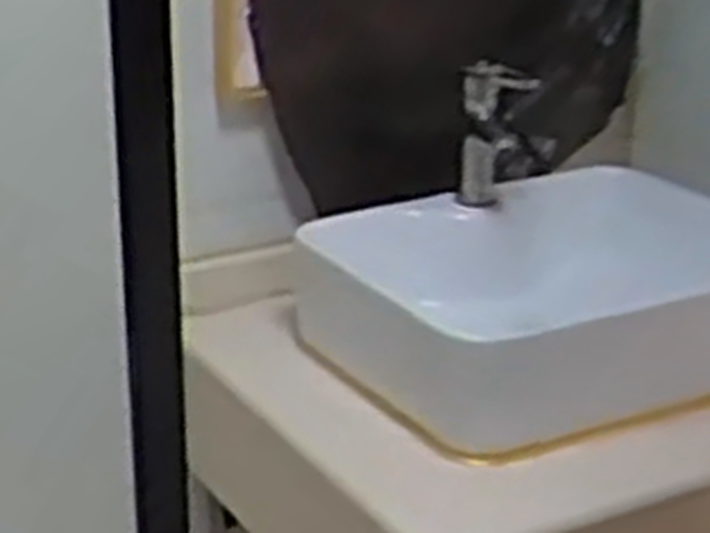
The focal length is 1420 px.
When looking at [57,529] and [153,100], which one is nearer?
[153,100]

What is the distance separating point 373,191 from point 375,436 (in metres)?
0.385

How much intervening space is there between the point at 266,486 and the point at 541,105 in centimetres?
58.6

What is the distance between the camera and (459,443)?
134.2 centimetres

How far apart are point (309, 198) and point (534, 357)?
378 millimetres

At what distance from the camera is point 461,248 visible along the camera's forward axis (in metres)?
1.540

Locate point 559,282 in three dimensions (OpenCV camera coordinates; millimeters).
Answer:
(217, 17, 1549)

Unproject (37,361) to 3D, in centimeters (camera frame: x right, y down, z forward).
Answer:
(-33.2, 10.0, 146.8)

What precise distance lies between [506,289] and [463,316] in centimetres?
5.6

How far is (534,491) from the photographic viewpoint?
4.208 feet

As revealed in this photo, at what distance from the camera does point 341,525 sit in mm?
1333

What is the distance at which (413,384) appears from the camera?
134.0cm

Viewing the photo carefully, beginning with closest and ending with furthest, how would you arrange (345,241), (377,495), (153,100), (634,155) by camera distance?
(153,100)
(377,495)
(345,241)
(634,155)

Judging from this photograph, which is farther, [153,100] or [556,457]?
[556,457]

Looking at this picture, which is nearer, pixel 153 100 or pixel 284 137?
pixel 153 100

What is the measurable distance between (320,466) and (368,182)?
0.437m

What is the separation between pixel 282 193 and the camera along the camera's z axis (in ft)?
5.202

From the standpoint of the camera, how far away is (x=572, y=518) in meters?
1.261

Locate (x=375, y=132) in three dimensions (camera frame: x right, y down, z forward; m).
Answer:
(0.023, -0.152, 1.619)

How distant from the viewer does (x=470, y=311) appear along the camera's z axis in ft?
5.033

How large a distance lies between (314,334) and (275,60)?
0.297 m

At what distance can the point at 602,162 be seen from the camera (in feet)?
5.429

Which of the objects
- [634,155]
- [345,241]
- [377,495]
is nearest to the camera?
[377,495]
